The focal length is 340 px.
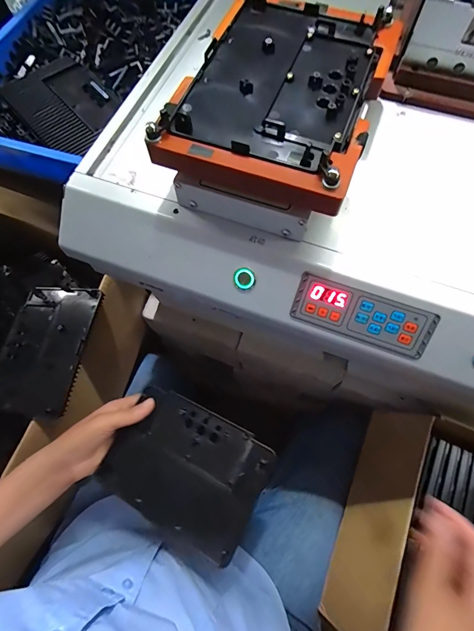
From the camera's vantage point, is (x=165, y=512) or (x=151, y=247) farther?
(x=165, y=512)

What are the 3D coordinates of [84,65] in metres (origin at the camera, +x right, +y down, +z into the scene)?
(-0.266, -0.437, 0.590)

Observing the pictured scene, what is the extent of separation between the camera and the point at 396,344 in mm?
292

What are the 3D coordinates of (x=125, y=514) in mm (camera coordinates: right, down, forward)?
(-162, 290, 492)

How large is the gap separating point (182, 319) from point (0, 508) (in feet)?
1.267

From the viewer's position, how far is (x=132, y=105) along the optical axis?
14.56 inches

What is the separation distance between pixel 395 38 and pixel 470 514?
1.948 ft

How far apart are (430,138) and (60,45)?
64.0 centimetres

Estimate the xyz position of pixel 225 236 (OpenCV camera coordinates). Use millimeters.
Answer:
(-10, -72, 308)

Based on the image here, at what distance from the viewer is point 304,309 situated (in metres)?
0.302

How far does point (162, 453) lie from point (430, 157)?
444 millimetres

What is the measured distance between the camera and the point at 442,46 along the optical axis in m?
0.327

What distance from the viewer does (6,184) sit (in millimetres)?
653

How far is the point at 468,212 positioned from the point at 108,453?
0.474 metres

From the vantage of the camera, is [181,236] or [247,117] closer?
[247,117]

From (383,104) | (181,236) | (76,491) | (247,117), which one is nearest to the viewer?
(247,117)

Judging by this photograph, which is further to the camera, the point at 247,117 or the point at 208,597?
the point at 208,597

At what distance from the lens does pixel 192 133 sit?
26.2 cm

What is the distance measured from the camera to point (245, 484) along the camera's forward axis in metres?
0.385

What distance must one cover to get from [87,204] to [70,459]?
290 mm

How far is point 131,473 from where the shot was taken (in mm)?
408

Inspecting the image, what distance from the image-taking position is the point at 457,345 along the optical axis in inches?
11.07

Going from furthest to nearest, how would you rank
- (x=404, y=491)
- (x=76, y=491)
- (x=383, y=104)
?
(x=76, y=491), (x=404, y=491), (x=383, y=104)
